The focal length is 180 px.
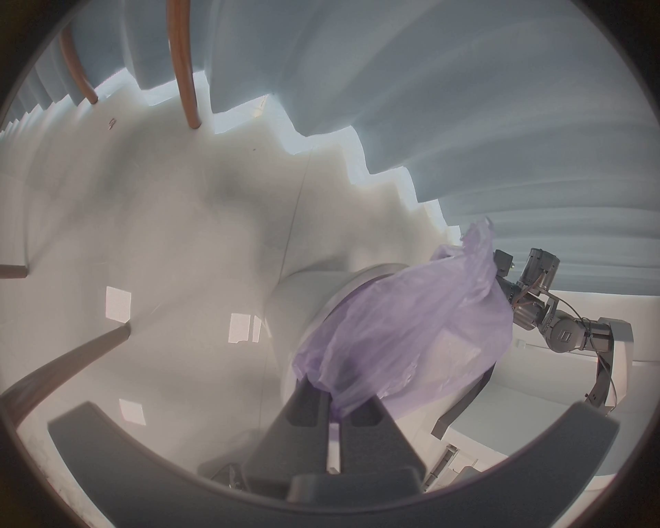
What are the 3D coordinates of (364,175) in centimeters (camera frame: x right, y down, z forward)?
(10.1, -25.0, 46.3)

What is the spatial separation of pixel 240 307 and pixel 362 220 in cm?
36.5

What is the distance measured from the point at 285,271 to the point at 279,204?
0.142m

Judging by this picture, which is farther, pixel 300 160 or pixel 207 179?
pixel 300 160

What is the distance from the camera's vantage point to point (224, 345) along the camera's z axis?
30.9 cm

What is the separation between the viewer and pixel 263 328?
1.145 feet

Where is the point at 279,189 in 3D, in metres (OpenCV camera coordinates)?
(-0.104, -0.159, 0.353)

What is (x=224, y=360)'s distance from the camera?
1.011ft

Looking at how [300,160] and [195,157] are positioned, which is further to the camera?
[300,160]

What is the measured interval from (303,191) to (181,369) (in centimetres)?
46.2

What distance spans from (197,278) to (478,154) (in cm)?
67.3

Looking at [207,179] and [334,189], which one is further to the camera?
[334,189]

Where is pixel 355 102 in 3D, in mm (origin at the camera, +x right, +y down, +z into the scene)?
(49, -293, 253)

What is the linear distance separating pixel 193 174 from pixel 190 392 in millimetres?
446

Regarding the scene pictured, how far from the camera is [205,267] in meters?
0.291

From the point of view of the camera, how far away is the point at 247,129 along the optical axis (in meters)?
0.307

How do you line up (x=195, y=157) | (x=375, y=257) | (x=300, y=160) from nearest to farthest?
1. (x=195, y=157)
2. (x=300, y=160)
3. (x=375, y=257)

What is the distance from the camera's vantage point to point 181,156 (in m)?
0.250

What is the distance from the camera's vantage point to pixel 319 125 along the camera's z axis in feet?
1.003

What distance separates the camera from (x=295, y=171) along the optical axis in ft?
1.203

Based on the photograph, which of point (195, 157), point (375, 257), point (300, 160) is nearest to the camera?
point (195, 157)

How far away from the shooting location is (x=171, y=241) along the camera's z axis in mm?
257

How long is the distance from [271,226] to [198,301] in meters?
0.206
